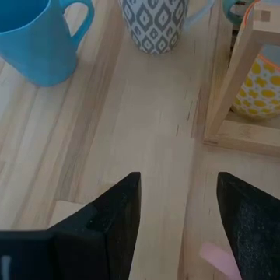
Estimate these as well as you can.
left-right and up-down from the gripper's centerline to the blue mug near x=26, y=35 (millimetres):
135 left / 70 up
forward reach from the fingertips to the blue mug near x=26, y=35 (millimetres):
154
